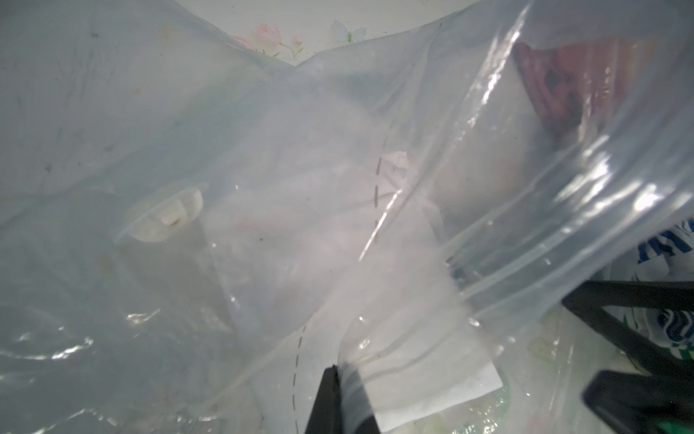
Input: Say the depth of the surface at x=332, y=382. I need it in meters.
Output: 0.081 m
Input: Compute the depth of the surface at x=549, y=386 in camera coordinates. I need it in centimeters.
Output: 20.9 cm
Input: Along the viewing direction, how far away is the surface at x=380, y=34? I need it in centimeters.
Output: 29.4 cm
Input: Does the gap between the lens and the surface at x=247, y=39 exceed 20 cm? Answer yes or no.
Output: Yes
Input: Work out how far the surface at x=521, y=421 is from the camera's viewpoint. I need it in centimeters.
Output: 19.6 cm
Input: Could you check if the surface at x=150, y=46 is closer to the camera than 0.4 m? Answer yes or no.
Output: Yes
